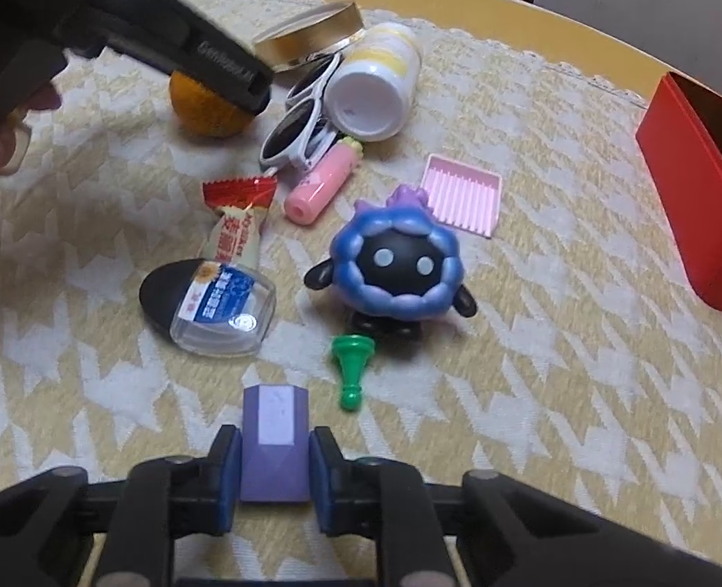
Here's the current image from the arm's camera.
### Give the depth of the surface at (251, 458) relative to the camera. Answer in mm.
132 mm

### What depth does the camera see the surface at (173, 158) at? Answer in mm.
261 mm

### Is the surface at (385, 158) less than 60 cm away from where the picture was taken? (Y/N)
Y

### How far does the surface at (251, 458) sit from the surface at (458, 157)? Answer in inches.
8.8 in

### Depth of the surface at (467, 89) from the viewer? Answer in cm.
35.4 cm

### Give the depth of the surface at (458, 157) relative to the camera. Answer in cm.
29.5 cm

